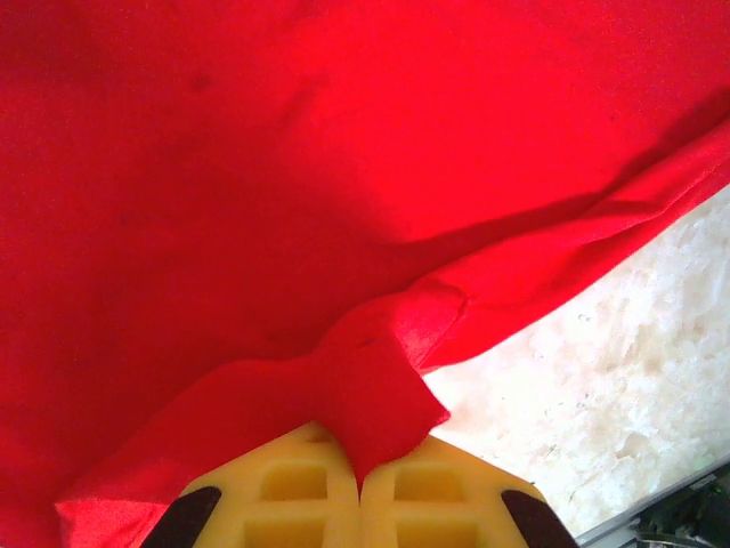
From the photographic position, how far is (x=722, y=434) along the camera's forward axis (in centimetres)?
49.4

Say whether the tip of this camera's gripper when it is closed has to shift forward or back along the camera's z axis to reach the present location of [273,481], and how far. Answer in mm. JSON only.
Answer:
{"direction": "back", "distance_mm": 21}

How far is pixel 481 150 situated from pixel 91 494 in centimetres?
27.7

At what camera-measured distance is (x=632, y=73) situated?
0.32 metres

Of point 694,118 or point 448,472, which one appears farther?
point 694,118

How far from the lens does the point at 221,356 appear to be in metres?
0.23

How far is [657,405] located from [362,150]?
387 millimetres

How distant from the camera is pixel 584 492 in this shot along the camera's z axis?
1.304ft

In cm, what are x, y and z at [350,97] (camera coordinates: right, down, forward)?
(-0.3, -9.2, 22.8)

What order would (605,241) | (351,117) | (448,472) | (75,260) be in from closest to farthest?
(448,472) < (75,260) < (351,117) < (605,241)

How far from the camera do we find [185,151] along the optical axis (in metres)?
0.20

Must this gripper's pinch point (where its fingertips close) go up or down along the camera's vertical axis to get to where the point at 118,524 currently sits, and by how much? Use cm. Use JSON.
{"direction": "down", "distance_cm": 8.7}

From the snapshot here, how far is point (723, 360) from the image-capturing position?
1.510ft

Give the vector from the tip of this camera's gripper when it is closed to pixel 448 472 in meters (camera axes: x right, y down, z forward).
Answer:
(0.014, -0.003, -0.023)

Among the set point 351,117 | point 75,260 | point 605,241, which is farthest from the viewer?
point 605,241

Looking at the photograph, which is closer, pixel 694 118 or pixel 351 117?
pixel 351 117

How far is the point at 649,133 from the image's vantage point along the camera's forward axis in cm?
33.5

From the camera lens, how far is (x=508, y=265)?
28.7 centimetres

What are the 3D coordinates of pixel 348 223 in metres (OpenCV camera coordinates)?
(-0.005, -0.029, 0.243)

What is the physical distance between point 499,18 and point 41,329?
28.3cm

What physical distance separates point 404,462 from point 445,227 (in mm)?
212

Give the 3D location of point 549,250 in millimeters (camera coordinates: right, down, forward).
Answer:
(129, -18, 300)

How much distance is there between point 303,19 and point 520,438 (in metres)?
0.32

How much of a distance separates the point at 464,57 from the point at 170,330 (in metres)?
0.22

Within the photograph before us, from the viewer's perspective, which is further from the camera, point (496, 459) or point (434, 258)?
point (496, 459)

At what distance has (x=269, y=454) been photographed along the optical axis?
0.07 meters

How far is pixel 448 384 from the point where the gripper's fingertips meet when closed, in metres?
0.22
